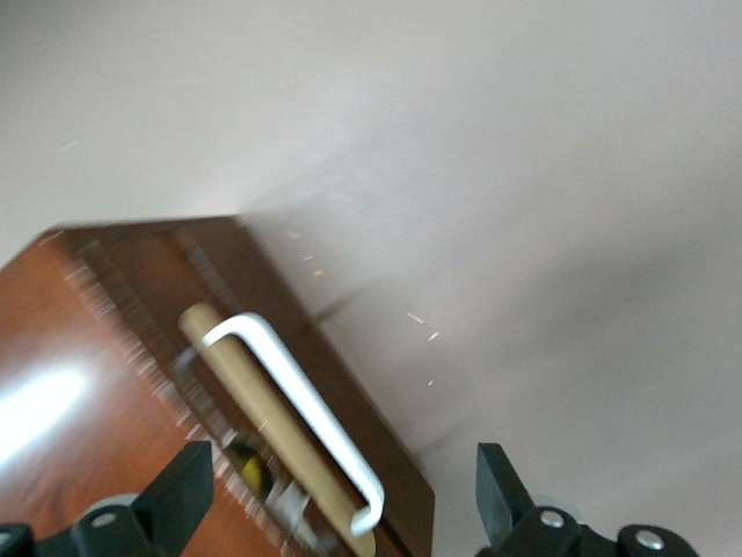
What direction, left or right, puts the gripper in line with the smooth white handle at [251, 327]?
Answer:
For the smooth white handle at [251, 327], it's left.
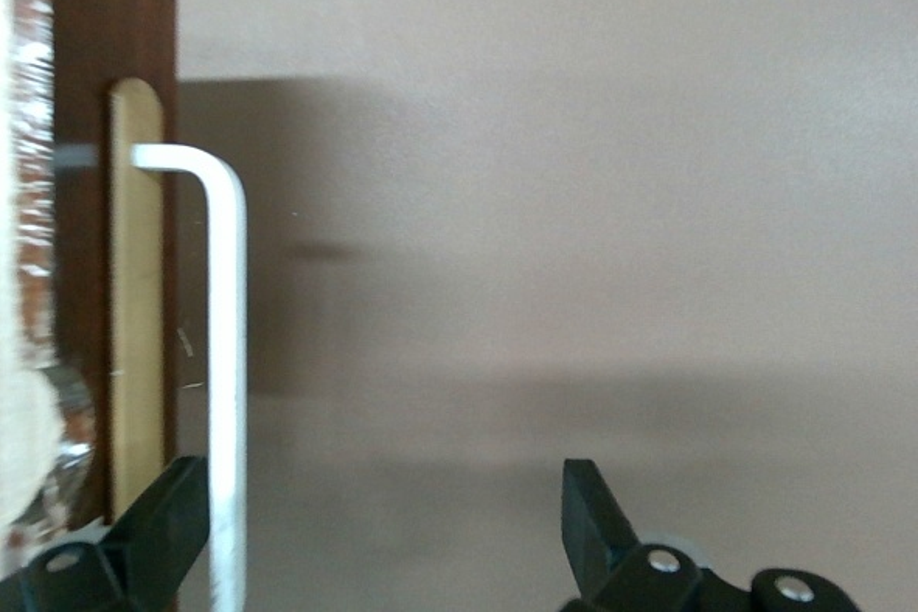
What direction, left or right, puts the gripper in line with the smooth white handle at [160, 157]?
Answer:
For the smooth white handle at [160, 157], it's left.
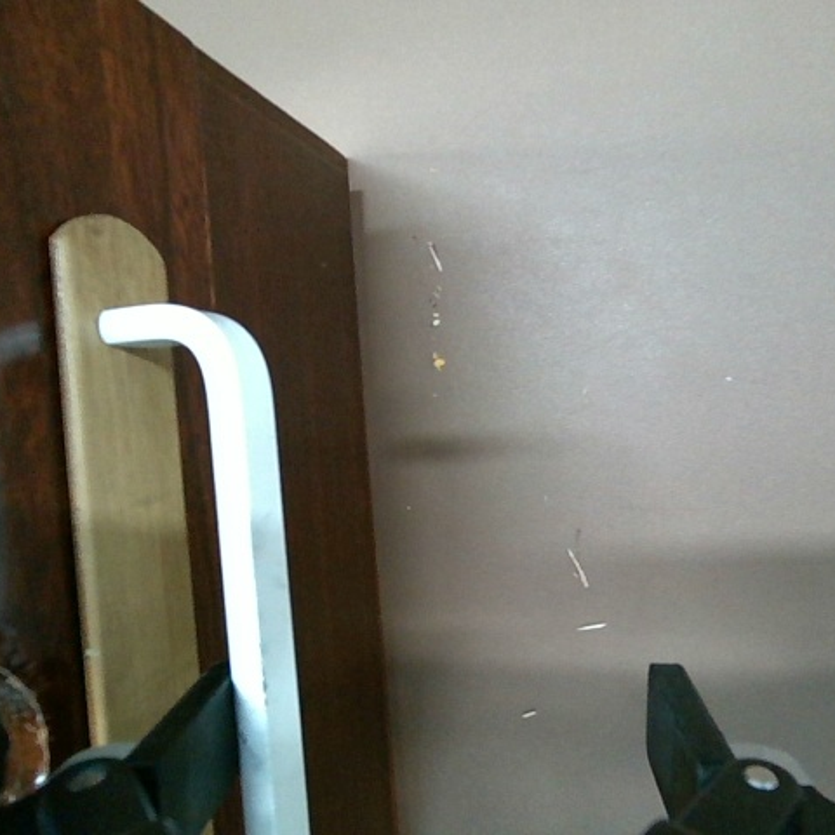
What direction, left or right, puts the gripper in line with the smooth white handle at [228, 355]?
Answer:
For the smooth white handle at [228, 355], it's left.
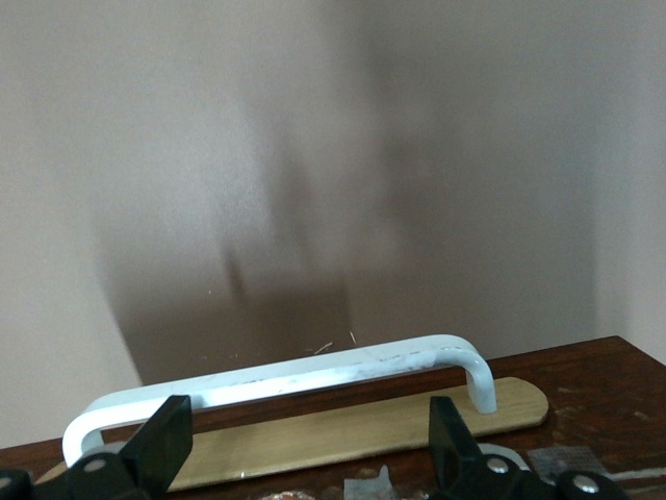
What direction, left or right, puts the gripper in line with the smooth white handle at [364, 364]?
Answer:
For the smooth white handle at [364, 364], it's right.
